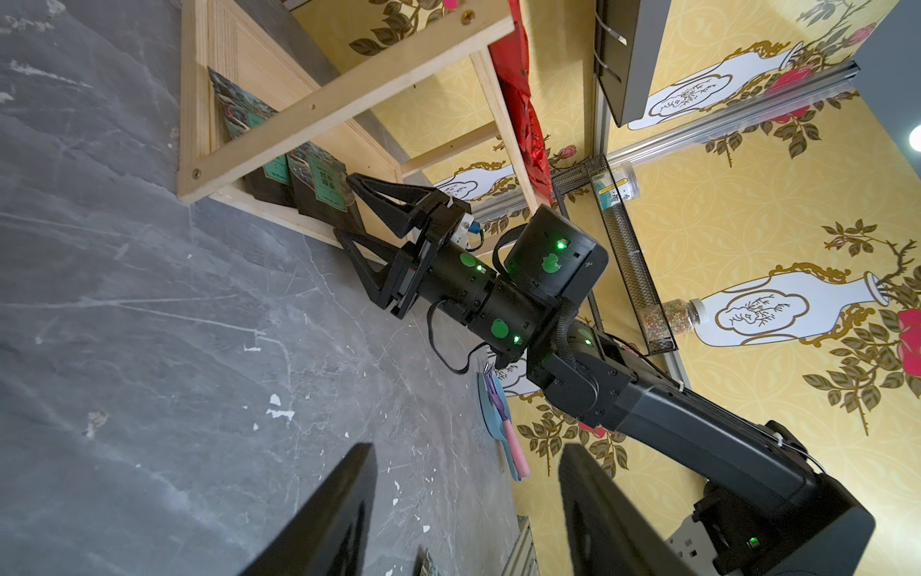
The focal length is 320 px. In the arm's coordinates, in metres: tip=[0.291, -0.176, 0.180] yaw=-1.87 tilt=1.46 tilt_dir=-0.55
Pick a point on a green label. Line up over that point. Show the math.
Green label: at (283, 176)
Where the gripper would land: (95, 525)
Gap right in the image ≈ -0.040 m (as if seen from straight overhead; perspective puts the point's pixel right of the landing spot)
Gap up in the image ≈ 0.213 m
Image right, in the arm's axes = (cos(yaw), sin(yaw)) = (cos(-1.87), sin(-1.87)) = (-0.295, -0.956)
Image up, in the arm's axes = (-sin(yaw), cos(yaw)) = (0.956, -0.295)
Move = gap right · image right + gap up · image up = -0.040 · (-0.295, -0.956) + 0.213 · (0.956, -0.295) = (0.215, -0.025) m
New position = tip + move = (0.291, -0.176) + (0.215, -0.025) = (0.506, -0.201) m
Length of the move = √(0.215² + (-0.025)²) = 0.216 m
Lined up before moving (within 0.02 m)? 0.216 ≥ 0.02, so no
